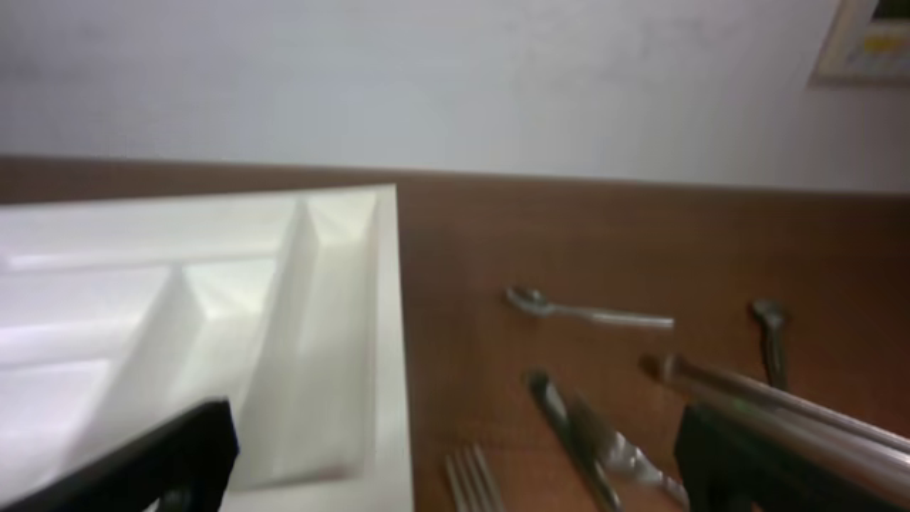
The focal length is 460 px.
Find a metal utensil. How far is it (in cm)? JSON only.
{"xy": [526, 297], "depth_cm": 40.5}
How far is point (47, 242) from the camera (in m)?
0.445
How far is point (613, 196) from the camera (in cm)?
56.8
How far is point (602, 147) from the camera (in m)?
0.591
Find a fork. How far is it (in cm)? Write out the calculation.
Pixel: (475, 491)
Endpoints: (451, 489), (493, 476)
Apparent size = sqrt((493 - 451)^2 + (489 - 476)^2) = 44 px
True size: about 2.6 cm
Distance = focal length * true size / apparent size = 460 * 2.6 / 44 = 27.2 cm
